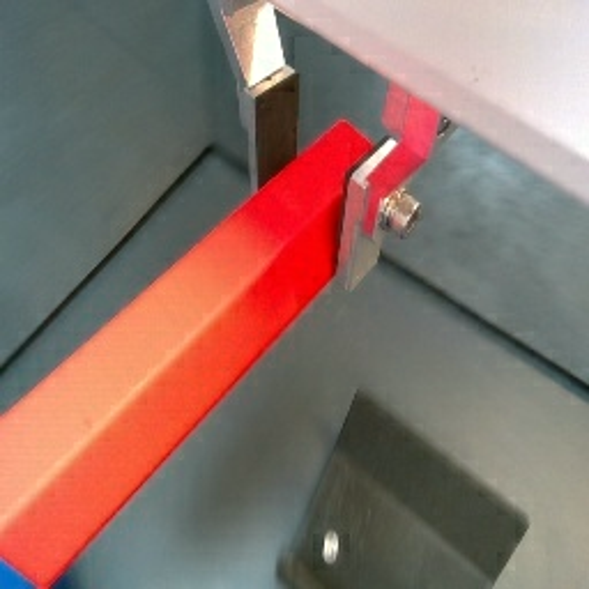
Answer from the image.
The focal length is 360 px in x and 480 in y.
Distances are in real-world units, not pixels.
1. What's the spatial distance between the point at (x=419, y=511) and the point at (x=546, y=521)?
3.7 inches
2. Distance of the point at (x=482, y=376) from the lens?
11.9 inches
3. ok so the point at (x=212, y=215) and the point at (x=288, y=162), which one is further away from the camera in this shot
The point at (x=212, y=215)
4. delta depth the point at (x=546, y=521) vs the point at (x=274, y=123)?
4.5 inches
5. Distance between the point at (x=482, y=376) and the point at (x=288, y=162) please
9.5 inches
6. What's the distance to the point at (x=560, y=440) from the camera position?
11.0 inches
7. I'd like to know the distance between the point at (x=560, y=440) and the point at (x=212, y=215).
13.4 inches
